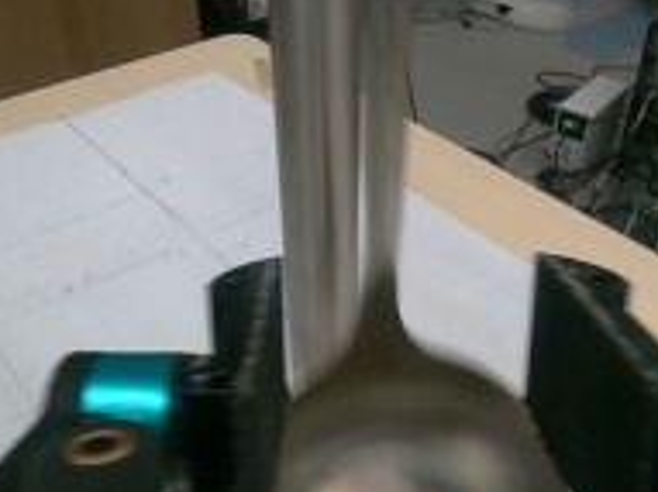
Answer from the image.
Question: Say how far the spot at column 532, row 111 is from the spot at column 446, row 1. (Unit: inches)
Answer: Somewhere around 33.7 inches.

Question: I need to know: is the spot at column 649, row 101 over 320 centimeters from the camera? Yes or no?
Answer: no

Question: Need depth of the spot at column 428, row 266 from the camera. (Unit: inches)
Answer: Close to 16.4 inches.

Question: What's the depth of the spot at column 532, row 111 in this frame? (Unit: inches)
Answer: Looks like 76.8 inches.

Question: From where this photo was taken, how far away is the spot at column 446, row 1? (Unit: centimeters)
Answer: The depth is 263.8 centimeters.

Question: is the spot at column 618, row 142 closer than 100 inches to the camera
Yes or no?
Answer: yes

